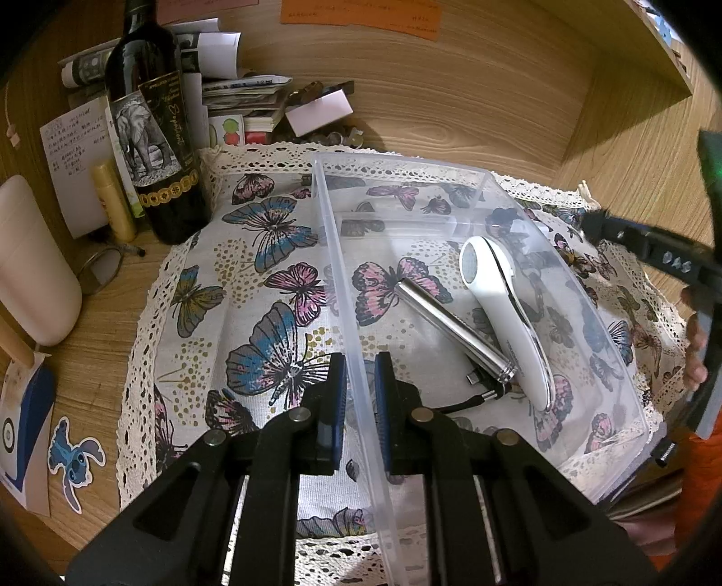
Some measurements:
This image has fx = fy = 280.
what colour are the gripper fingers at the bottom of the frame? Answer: They're black.
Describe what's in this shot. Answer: A black gripper is at the edge of a clear plastic bin holding a metal tube and a white handheld device, on a wooden desk with a butterfly-print, lace-edged cloth and some clutter around it.
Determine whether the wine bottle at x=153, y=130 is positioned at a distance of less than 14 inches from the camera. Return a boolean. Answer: true
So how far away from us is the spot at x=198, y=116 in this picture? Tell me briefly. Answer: I'd say 7.5 inches.
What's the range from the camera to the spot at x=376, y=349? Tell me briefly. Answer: Depth: 7.0 inches.
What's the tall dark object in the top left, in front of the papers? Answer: It's a wine bottle.
